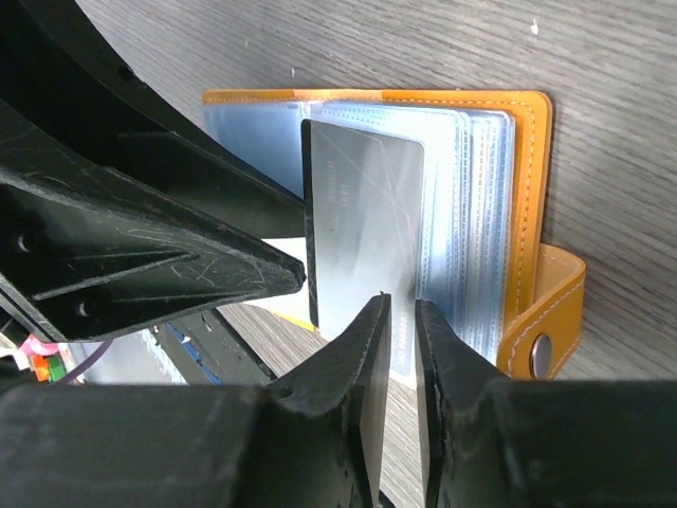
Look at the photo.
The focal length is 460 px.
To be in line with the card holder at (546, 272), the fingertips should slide 0.041 metres to the right.
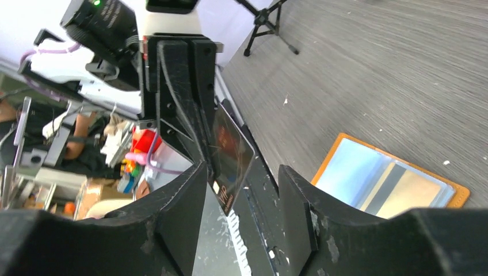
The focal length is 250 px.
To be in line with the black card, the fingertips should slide 0.007 metres to the left.
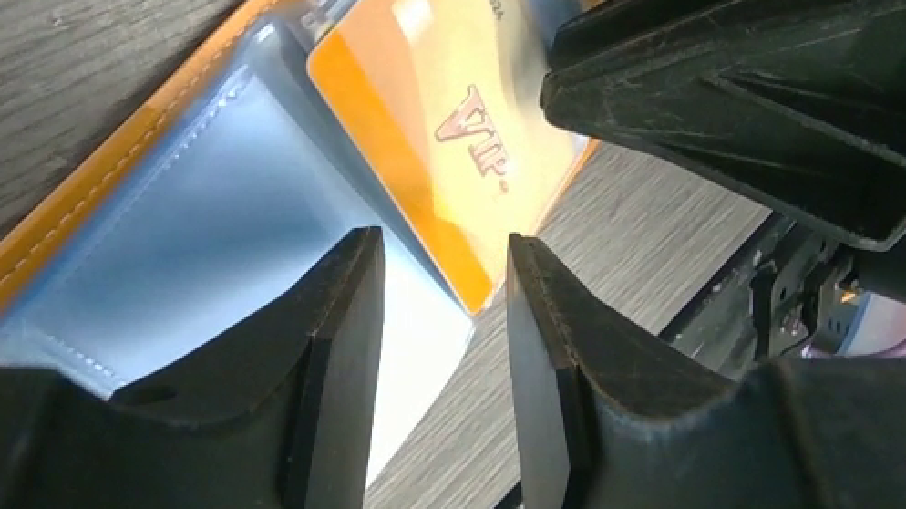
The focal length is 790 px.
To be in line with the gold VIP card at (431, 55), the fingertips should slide 0.002 metres to the left.
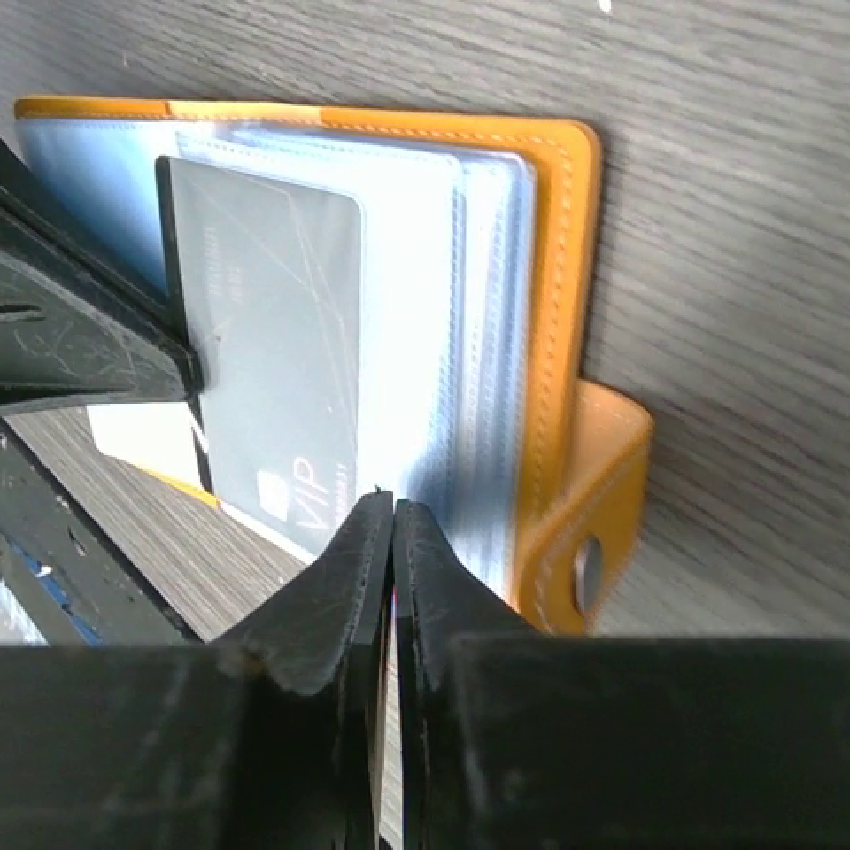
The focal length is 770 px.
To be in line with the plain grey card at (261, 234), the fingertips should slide 0.026 metres to the left.
